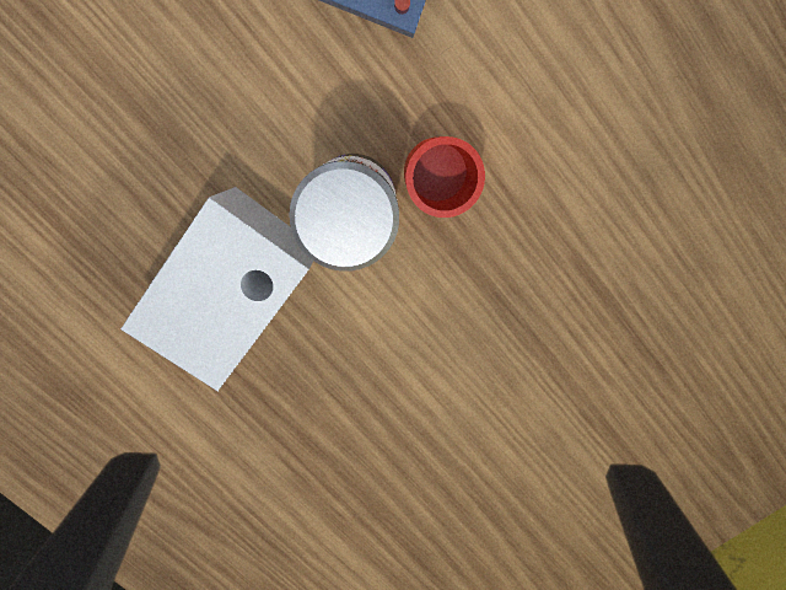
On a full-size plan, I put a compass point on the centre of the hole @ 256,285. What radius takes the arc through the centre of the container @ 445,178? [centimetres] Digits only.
15.4
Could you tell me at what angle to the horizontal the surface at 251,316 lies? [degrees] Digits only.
0
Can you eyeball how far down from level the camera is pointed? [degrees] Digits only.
73
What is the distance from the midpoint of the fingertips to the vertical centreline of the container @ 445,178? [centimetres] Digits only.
4.9
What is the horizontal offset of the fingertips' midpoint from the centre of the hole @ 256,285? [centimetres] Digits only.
10.4
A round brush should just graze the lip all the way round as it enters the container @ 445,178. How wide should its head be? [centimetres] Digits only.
4.6
